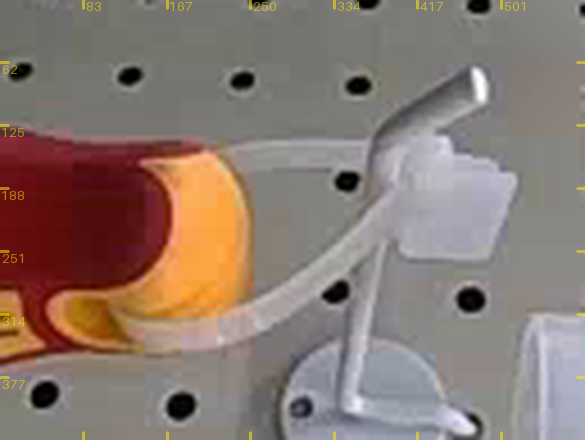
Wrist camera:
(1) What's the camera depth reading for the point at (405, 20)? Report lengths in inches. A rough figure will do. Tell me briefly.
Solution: 10 in, roughly.
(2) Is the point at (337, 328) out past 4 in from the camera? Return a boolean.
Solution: True
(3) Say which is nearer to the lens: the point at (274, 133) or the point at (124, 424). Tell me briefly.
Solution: The point at (124, 424).
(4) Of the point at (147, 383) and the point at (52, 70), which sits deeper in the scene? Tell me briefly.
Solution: That's the point at (52, 70).
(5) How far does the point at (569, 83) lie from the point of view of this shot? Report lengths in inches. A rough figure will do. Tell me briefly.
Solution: Roughly 9 in from the viewpoint.
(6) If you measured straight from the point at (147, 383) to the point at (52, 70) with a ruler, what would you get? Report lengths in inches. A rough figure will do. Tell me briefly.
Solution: About 4 in, straight-line.
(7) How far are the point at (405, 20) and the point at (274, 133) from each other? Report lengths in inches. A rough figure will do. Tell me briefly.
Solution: About 2 in, straight-line.
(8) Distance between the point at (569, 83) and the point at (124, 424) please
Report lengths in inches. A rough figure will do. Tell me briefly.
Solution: ~5 in
